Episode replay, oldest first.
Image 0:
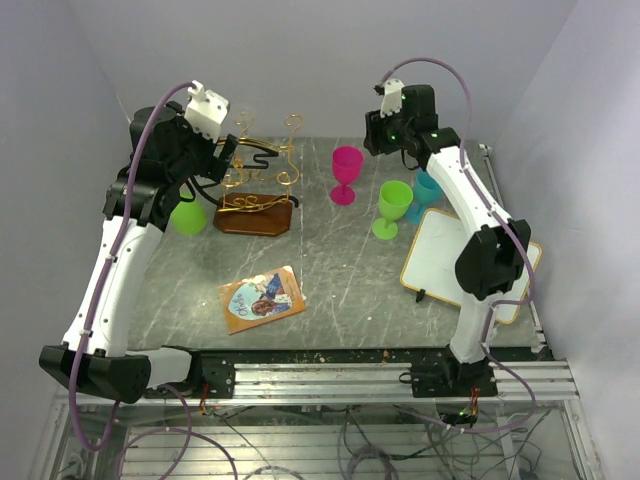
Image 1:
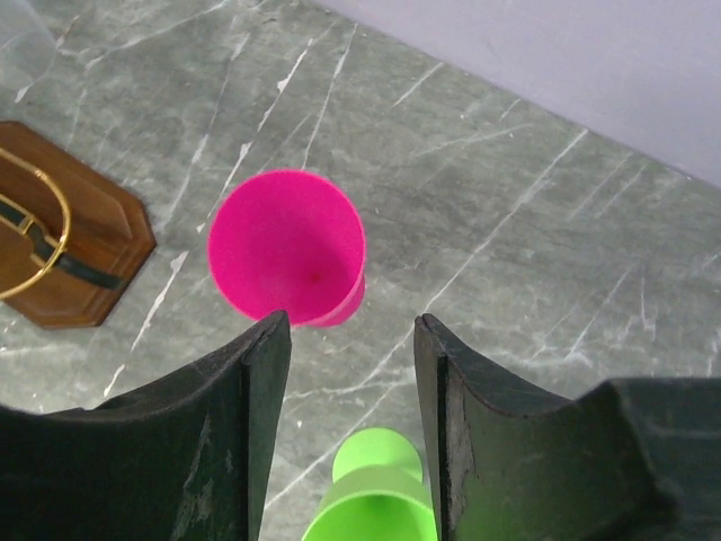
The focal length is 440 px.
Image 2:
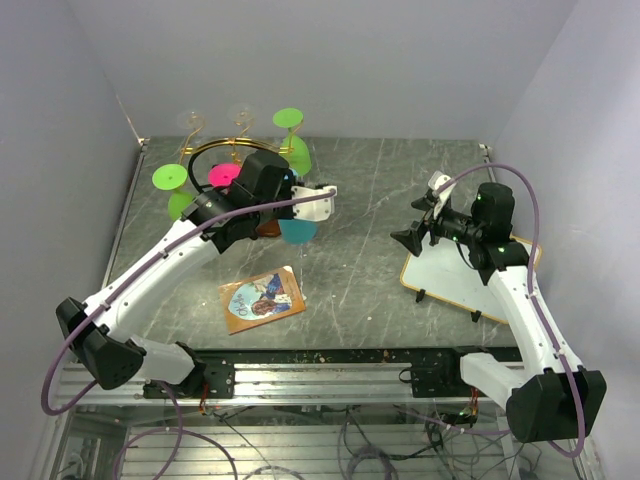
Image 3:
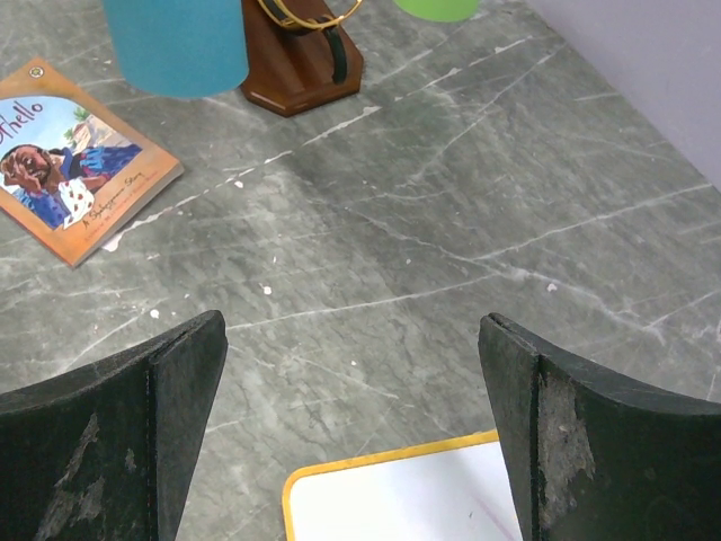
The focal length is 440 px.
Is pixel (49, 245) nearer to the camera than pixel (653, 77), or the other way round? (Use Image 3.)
Pixel (49, 245).

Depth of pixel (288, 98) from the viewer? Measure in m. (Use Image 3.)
Approx. 0.453 m.

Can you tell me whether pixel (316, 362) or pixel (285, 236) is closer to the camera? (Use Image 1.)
Pixel (285, 236).

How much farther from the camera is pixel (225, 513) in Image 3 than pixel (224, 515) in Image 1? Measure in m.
0.242 m.

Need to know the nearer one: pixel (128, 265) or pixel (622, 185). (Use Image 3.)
Pixel (128, 265).

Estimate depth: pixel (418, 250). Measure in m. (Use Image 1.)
Approx. 0.395 m.

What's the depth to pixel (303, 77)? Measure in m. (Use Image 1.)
Approx. 0.422 m.

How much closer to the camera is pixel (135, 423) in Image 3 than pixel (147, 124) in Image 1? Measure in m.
0.329 m.

